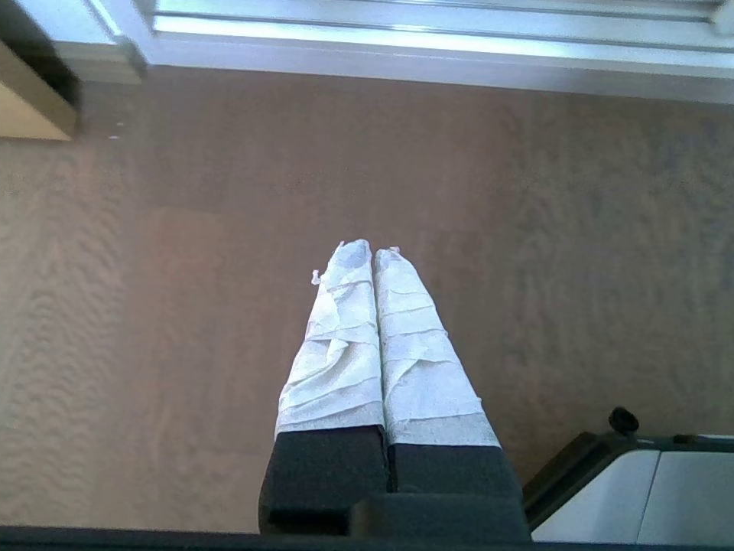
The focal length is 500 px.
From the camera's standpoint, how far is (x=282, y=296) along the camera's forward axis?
26.27 inches

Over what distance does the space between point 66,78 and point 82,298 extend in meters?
0.33

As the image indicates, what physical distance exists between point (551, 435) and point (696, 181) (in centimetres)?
40.3

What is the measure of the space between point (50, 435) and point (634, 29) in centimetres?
93.9

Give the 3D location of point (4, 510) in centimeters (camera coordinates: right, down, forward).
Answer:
(-47.6, 30.9, 60.2)

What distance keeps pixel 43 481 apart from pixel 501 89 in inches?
32.65

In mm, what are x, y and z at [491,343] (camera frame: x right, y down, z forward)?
(162, 89, 672)

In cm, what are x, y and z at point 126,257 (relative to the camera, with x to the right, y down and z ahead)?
(-33.6, -2.5, 66.5)

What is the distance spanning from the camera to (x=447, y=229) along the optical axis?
695mm

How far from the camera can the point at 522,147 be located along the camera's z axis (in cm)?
72.1

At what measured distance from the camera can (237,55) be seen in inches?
27.35

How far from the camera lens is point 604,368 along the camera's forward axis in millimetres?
674

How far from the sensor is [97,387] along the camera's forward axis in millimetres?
635

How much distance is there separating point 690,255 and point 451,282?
32.4 cm

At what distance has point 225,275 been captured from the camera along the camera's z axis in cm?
66.8

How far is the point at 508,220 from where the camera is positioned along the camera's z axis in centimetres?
70.2

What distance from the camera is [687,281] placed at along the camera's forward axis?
70.0 centimetres

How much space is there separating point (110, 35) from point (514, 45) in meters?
0.53
